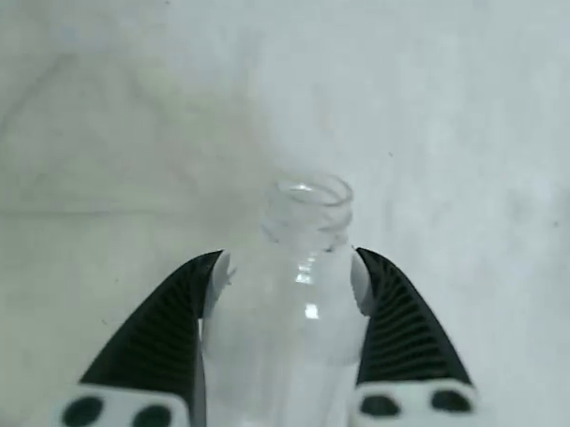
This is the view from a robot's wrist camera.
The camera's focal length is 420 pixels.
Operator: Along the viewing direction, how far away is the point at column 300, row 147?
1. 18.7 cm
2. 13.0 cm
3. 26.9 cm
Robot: 2.
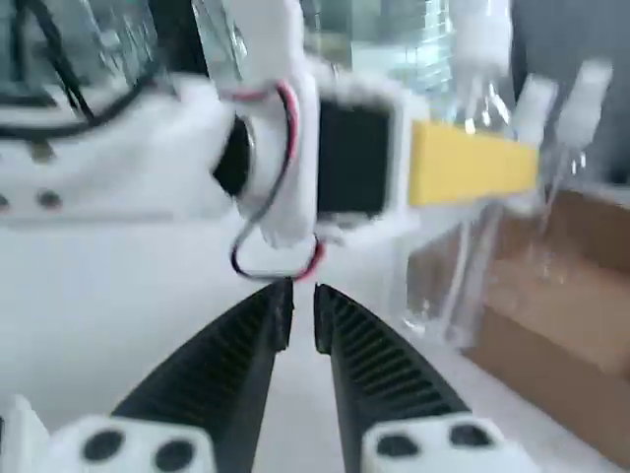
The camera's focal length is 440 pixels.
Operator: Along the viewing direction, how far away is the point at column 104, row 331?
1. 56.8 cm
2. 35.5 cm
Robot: 2.
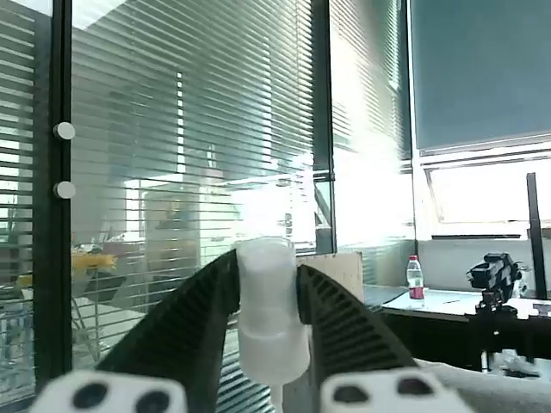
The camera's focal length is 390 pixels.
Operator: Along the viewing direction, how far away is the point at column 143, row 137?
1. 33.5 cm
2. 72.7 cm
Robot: 2.
